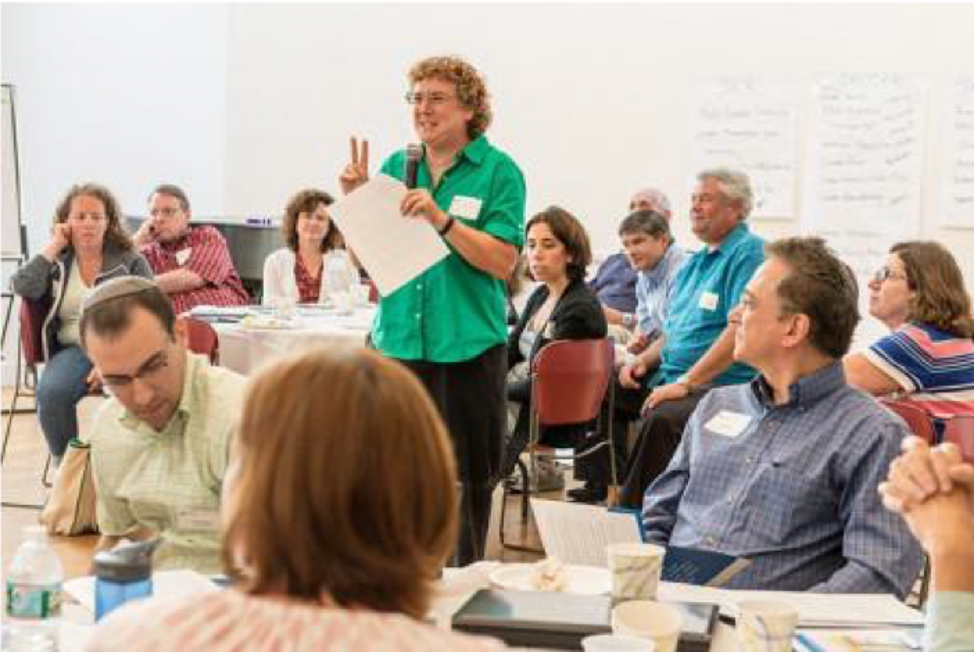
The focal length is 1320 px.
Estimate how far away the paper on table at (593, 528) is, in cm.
217.2
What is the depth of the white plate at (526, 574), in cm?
204.3
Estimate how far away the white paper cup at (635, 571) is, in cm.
186.1
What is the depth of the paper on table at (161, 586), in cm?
191.5
